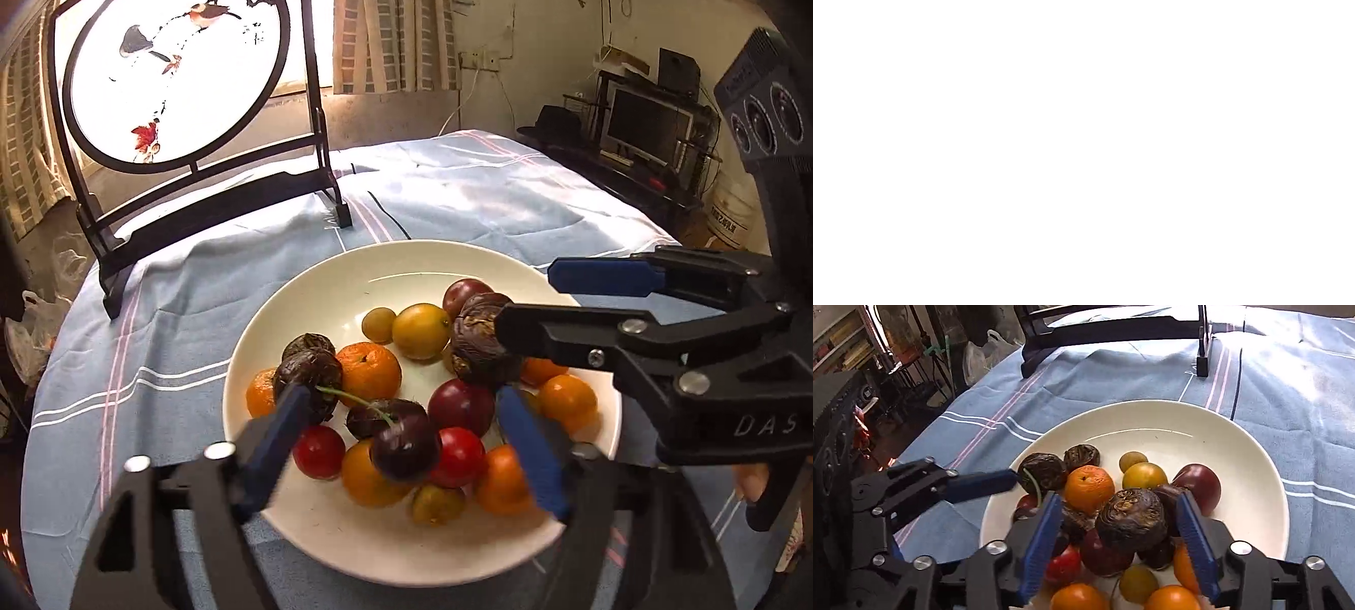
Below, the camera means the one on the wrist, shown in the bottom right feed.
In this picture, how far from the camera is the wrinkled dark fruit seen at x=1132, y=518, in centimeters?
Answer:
~14.9 centimeters
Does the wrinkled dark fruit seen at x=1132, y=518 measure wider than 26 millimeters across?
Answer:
yes
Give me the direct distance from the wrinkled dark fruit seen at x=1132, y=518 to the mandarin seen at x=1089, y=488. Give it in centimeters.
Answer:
~7.2 centimeters
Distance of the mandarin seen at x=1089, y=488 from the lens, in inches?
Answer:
~8.4 inches
